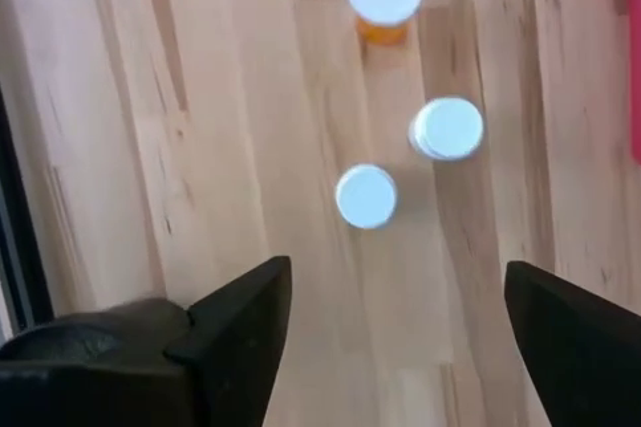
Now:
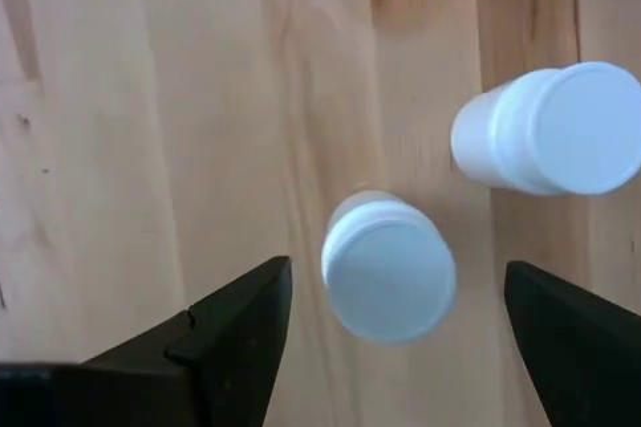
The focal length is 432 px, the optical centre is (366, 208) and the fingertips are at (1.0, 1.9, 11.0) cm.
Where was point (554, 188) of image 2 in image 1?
[443, 156]
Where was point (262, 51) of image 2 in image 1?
[303, 88]
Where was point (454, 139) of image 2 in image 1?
[409, 133]
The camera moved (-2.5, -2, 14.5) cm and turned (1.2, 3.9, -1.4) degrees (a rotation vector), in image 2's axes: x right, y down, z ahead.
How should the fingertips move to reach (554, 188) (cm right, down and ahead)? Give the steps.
Match in image 1: (443, 156)
Lens distortion: small
With the camera's turn undone = (443, 156) rotated by (-1.2, -3.9, 1.4) degrees = (414, 167)
Shift in x = 414 − 554 = -140 px
Pixels from centre = 414 − 366 = 48 px
Depth = (focal length × move right − pixels from centre × move ahead) ÷ shift = (432 × (-2.5) − 48 × 14.5) ÷ (-140) = (-1080 − 696) ÷ (-140) = -1776 ÷ (-140) = 12.7 cm
Right of the camera = (x − centre x) × depth ÷ focal length = (554 − 366) × 12.7 ÷ 432 = 5.5 cm
Down from the camera = (y − centre y) × depth ÷ focal length = (188 − 208) × 12.7 ÷ 432 = -0.6 cm
From the fingertips = (right, down, depth) − fingertips = (5.5, -0.6, 12.7) − (1.0, 1.9, 11.0) = (4.5, -2.5, 1.7) cm
Is that point where the fingertips would close? no
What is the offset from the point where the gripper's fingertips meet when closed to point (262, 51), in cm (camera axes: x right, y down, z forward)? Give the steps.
Match in image 1: (303, 88)
Lens distortion: small
With the camera's turn undone = (303, 88) rotated by (-1.2, -3.9, 1.4) degrees = (276, 94)
Shift in y = 94 − 51 = 43 px
Pixels from centre = 94 − 208 = -114 px
Depth = (focal length × move down − pixels from centre × move ahead) ÷ shift = (432 × (-2) − (-114) × 14.5) ÷ 43 = (-864 − (-1653)) ÷ 43 = 789 ÷ 43 = 18.3 cm
Right of the camera = (x − centre x) × depth ÷ focal length = (262 − 366) × 18.3 ÷ 432 = -4.4 cm
Down from the camera = (y − centre y) × depth ÷ focal length = (51 − 208) × 18.3 ÷ 432 = -6.7 cm
From the fingertips = (right, down, depth) − fingertips = (-4.4, -6.7, 18.3) − (1.0, 1.9, 11.0) = (-5.4, -8.6, 7.3) cm
Is that point where the fingertips would close? no
